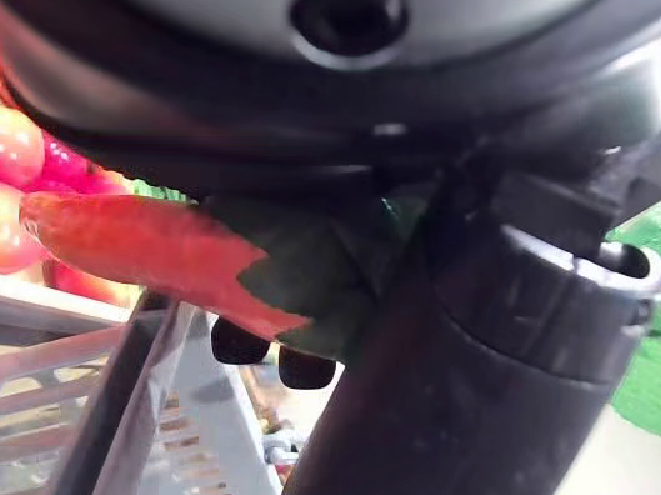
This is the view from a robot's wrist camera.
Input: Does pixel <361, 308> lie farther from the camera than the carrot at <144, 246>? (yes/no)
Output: no
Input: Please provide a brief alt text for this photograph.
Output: Orange-red, carrot-like object beneath black robotic equipment
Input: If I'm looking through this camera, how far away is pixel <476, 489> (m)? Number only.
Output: 0.055
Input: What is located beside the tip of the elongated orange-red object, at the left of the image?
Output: A cluster of shiny, rounded red and pink objects is beside its tip.
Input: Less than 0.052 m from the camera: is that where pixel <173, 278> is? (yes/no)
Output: no
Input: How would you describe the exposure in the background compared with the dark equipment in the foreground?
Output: The background is bright and partly overexposed, while the equipment in the foreground is dark.
